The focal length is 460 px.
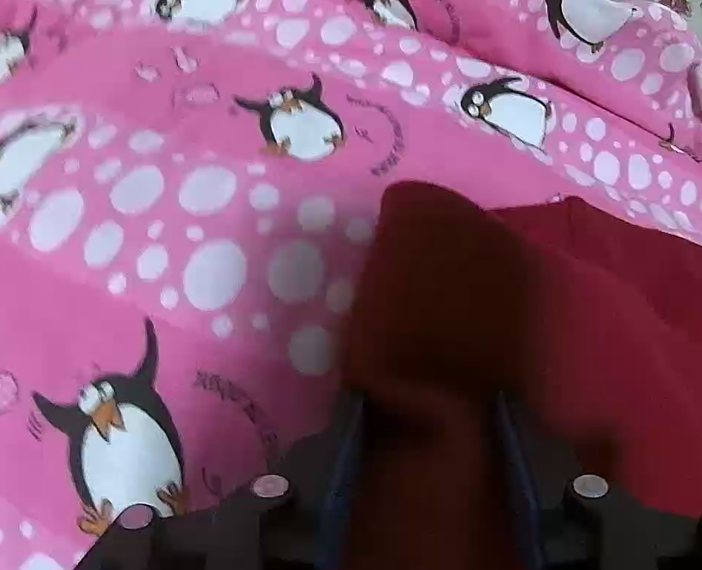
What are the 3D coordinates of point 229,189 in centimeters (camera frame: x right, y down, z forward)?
(-4.3, -3.2, 15.2)

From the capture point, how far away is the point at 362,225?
156 mm

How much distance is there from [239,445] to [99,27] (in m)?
0.236

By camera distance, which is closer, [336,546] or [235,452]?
[336,546]

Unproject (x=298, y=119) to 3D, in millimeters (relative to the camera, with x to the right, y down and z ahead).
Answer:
(-23, -67, 179)

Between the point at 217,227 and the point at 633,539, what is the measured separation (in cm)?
13.8

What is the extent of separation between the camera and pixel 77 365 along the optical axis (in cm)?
11.3

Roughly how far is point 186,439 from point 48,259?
0.074m

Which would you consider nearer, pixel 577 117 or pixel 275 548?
pixel 275 548

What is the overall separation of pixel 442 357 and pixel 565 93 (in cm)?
19.7

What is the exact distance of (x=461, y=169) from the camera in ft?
0.610

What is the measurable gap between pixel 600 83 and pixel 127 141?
24.5 centimetres

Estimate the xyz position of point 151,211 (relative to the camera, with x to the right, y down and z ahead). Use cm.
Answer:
(-6.7, -2.4, 14.0)

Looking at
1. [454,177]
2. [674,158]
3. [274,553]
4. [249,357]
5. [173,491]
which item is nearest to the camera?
[274,553]

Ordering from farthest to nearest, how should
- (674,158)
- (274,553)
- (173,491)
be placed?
(674,158), (173,491), (274,553)

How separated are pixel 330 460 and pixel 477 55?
23.2 cm

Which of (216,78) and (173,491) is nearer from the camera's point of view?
(173,491)

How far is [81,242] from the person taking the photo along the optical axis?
129mm

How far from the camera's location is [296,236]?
14.8cm

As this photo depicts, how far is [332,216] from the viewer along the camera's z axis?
0.156 m

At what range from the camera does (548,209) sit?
163mm

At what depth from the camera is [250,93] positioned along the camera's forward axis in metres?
0.184

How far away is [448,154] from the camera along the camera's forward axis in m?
0.189
